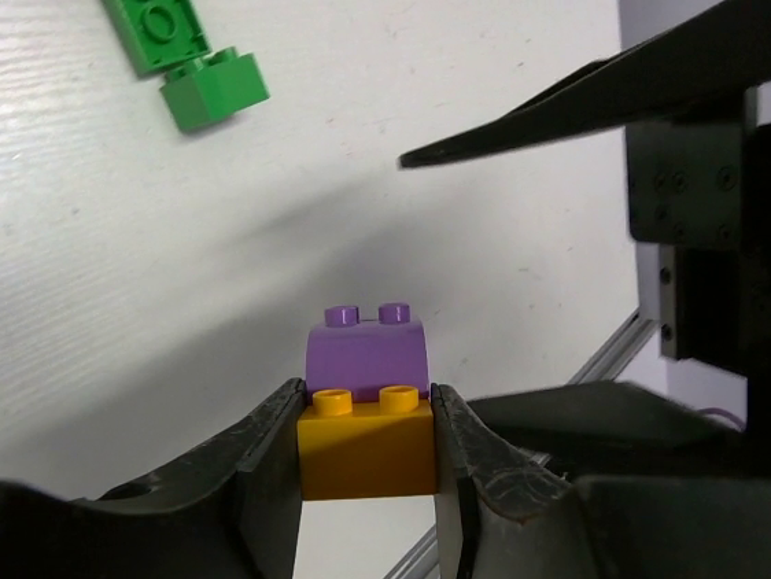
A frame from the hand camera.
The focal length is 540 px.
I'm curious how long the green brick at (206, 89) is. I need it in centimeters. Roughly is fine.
4 centimeters.
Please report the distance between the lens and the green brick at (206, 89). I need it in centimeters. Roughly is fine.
22 centimeters.
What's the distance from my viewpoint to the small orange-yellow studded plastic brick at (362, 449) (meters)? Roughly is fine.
0.12 meters.
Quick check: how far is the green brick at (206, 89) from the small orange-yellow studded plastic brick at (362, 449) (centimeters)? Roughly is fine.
17 centimeters.
